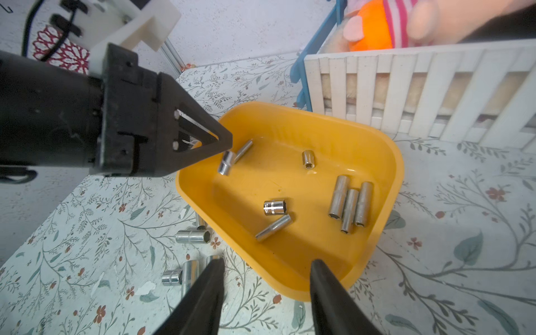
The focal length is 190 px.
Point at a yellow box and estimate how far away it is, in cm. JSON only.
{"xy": [354, 150], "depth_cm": 21.8}
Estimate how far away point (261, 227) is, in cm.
24.0
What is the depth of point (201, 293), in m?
0.07
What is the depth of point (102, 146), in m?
0.11
